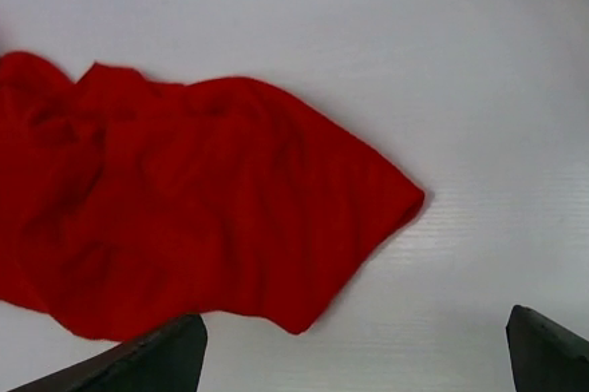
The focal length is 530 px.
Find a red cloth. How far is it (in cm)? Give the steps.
Location: (119, 202)
Edges: (94, 337), (183, 86)
Span in the image = sqrt((183 - 94)^2 + (337 - 86)^2) = 266 px
True span: about 18.1 cm
Distance = focal length * true span / span in the image = 530 * 18.1 / 266 = 36.1 cm
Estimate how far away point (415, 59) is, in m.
0.299
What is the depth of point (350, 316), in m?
0.313
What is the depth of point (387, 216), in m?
0.298
